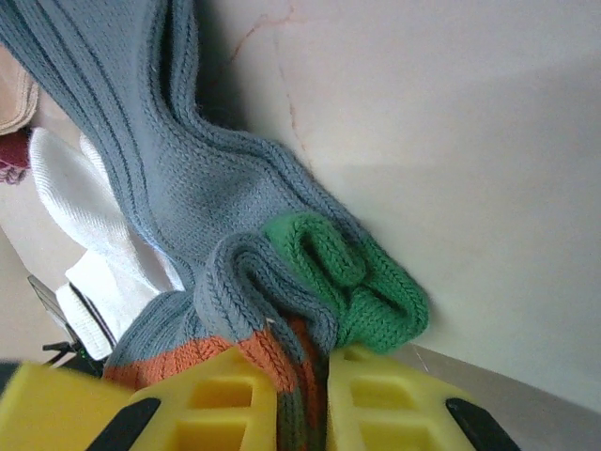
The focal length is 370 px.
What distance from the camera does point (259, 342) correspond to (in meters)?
0.072

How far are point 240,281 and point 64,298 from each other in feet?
1.031

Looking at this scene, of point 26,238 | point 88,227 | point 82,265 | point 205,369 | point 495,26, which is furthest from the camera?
point 26,238

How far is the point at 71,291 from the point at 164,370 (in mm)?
265

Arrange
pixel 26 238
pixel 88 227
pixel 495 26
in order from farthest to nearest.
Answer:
pixel 26 238, pixel 88 227, pixel 495 26

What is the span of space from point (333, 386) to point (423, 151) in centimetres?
4.5

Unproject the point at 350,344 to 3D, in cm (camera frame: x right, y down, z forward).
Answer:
(1.2, 2.7, 8.4)

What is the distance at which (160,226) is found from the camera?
9.6 centimetres

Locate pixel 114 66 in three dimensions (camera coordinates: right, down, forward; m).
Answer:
(-0.044, -0.038, 0.086)

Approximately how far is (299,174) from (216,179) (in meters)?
0.019

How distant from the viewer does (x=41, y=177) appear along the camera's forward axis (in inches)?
5.91

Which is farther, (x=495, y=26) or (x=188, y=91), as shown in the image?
(x=188, y=91)

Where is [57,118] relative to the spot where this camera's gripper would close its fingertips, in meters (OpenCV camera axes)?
(-0.118, -0.085, 0.084)

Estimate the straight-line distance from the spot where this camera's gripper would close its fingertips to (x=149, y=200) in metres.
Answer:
0.057

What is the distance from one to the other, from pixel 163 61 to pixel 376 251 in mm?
61

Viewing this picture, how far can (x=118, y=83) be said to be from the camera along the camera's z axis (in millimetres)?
88

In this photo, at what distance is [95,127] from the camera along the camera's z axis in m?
0.096

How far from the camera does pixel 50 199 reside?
14.9 cm

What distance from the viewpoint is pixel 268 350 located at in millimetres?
72

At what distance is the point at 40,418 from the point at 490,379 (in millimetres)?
99

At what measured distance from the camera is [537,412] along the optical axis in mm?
72

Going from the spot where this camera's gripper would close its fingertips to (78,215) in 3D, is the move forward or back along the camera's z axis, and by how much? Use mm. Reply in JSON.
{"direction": "forward", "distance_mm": 55}

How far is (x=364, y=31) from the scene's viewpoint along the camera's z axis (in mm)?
60

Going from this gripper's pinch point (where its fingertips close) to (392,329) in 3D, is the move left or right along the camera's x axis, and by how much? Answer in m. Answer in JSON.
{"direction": "right", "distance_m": 0.019}

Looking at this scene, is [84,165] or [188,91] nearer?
[188,91]

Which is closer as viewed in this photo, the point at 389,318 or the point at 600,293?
the point at 600,293

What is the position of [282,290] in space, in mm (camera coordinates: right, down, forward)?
(-4, 14, 80)
